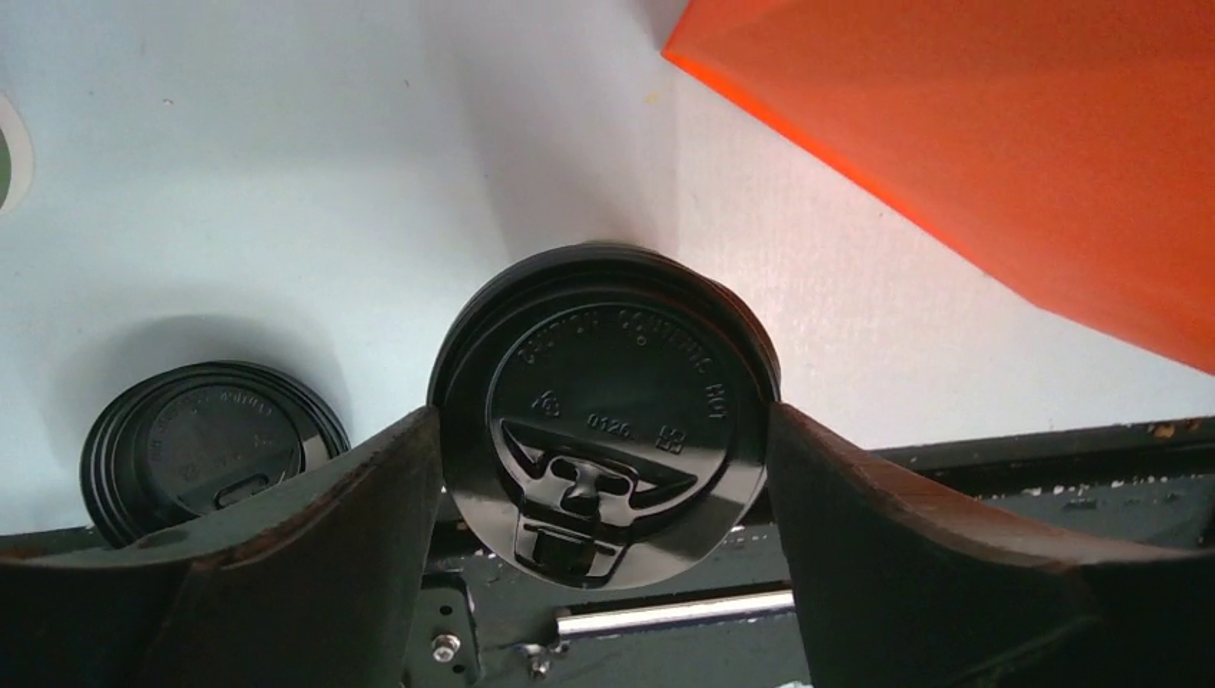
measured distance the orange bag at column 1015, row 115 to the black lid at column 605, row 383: 0.092 metres.
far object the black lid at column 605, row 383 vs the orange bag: The black lid.
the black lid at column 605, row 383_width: 0.079 metres.
